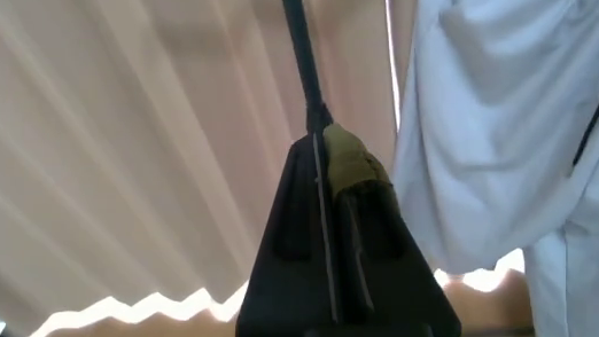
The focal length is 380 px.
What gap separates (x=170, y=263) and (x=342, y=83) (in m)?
0.787

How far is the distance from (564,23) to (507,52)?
5.8 centimetres

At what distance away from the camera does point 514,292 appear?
1067 millimetres

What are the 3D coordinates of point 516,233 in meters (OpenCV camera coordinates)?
(0.384, 0.115, 0.658)

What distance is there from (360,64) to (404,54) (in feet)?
0.277

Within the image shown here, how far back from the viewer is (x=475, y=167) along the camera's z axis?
0.635 metres

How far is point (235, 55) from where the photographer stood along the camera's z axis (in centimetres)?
70.4

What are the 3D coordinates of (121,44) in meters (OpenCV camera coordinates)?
(-0.340, -0.237, 0.693)

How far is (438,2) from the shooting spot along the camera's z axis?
1.550 ft

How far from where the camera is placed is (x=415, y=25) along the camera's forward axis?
0.517 meters

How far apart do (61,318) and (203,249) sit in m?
0.716

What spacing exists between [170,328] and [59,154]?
28.34 inches

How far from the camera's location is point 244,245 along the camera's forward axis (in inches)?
42.81

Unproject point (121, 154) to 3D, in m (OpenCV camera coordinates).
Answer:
(-0.415, -0.033, 0.851)

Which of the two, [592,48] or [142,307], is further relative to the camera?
[142,307]

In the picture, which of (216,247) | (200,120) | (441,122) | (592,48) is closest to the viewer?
(592,48)

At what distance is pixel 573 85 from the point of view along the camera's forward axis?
0.412 meters

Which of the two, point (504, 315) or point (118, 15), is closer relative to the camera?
point (118, 15)

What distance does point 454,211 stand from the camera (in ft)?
2.371

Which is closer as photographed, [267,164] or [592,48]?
[592,48]

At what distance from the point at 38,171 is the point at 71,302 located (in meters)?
0.655

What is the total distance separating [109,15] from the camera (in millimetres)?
661

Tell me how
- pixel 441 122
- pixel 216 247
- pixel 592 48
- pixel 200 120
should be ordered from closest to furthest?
pixel 592 48, pixel 441 122, pixel 200 120, pixel 216 247
